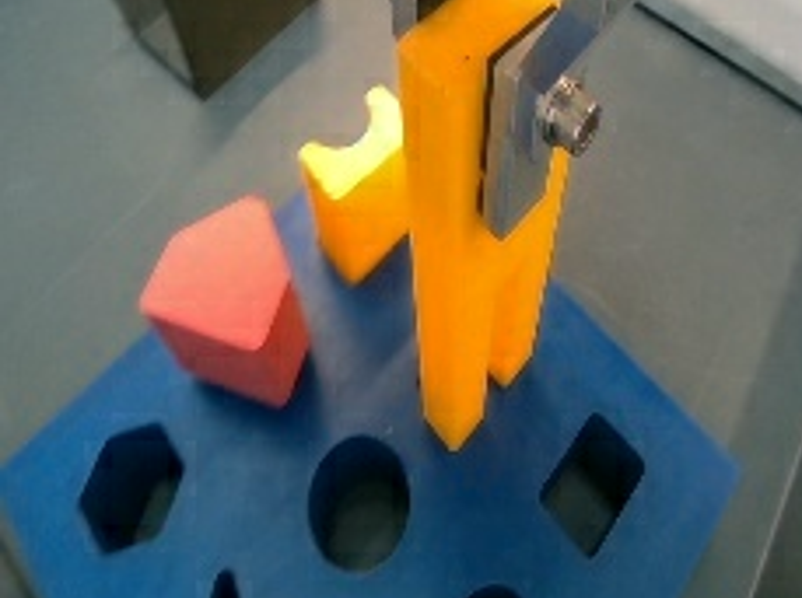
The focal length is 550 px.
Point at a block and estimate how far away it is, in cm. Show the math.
Pixel: (222, 299)
Endpoints: (161, 335), (294, 290)
Size in pixels = √((294 − 161)² + (335 − 290)²) = 140 px
Actual size ≈ 5.4 cm
Distance from the camera = focal length × actual size ÷ size in pixels = 550 × 5.4 ÷ 140 = 21.2 cm
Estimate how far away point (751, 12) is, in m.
0.067
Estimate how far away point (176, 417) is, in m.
0.243
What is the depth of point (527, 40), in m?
0.115
